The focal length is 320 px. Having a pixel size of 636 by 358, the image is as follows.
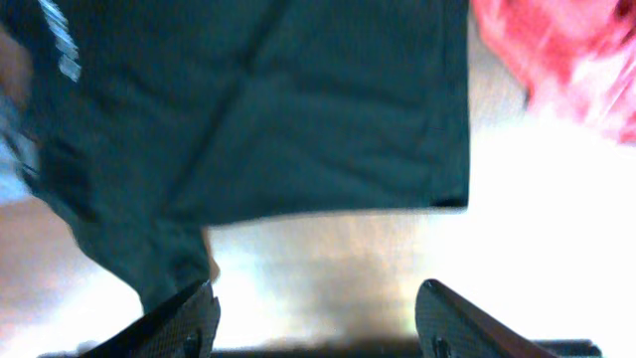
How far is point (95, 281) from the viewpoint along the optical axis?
50.9cm

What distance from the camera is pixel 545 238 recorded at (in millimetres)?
331

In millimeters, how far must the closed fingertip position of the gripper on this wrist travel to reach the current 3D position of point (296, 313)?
370

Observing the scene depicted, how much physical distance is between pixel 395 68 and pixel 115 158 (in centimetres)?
36.7

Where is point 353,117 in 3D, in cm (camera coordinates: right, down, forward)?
(4.1, -6.4, 34.5)

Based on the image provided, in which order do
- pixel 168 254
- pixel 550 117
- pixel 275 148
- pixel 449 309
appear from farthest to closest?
pixel 168 254 > pixel 275 148 > pixel 550 117 > pixel 449 309

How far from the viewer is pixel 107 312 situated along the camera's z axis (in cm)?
52.3

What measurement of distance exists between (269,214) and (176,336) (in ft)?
1.078

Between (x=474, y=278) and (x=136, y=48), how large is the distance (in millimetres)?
475

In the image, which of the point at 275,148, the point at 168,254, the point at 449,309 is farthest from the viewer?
the point at 168,254

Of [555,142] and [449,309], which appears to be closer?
[449,309]

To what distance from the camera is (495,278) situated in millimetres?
356

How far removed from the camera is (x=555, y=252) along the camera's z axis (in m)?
0.333

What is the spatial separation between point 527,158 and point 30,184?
0.618 m

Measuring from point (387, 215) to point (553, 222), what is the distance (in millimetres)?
166

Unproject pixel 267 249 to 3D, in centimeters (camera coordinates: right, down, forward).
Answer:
(-6.1, 9.2, 41.6)

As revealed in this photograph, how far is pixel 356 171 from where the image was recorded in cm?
35.8

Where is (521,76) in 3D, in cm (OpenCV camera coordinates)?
(18.7, -9.2, 29.0)

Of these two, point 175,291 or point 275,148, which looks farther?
point 175,291

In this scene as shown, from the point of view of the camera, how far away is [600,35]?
0.244 metres

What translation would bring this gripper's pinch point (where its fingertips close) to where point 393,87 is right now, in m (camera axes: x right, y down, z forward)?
(0.079, -0.127, 0.233)

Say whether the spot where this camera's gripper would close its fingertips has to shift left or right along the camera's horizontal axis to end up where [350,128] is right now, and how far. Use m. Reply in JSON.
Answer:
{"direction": "right", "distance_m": 0.038}

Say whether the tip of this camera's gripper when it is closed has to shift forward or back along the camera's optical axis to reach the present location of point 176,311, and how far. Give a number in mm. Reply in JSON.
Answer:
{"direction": "back", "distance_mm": 24}

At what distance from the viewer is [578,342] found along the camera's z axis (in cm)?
35.3

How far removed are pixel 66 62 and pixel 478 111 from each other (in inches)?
19.41

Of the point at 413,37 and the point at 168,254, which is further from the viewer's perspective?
the point at 168,254

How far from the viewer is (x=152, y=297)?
47.5cm
